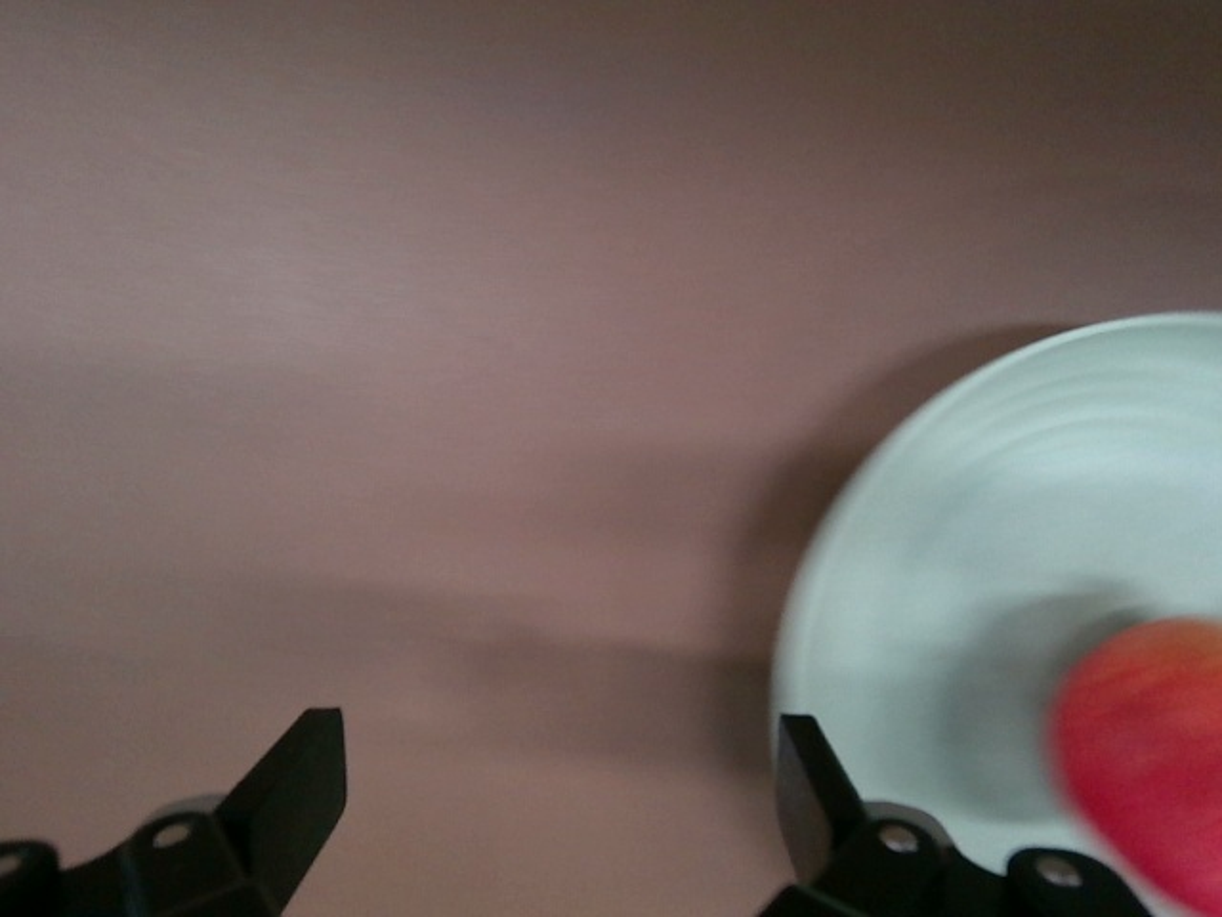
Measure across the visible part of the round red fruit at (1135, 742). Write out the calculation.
Actual size: about 7.0 cm
Edge pixels: (1135, 627), (1135, 870)
Size in pixels = 870 - 627 = 243 px
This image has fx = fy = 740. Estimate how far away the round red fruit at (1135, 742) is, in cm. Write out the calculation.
Distance from the camera = focal length * actual size / size in pixels = 740 * 7.0 / 243 = 21.3 cm
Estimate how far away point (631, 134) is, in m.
0.236
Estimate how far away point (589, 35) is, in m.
0.234
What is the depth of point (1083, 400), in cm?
23.5
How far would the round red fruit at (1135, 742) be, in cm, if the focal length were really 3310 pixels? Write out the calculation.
Distance from the camera = focal length * actual size / size in pixels = 3310 * 7.0 / 243 = 95.3 cm
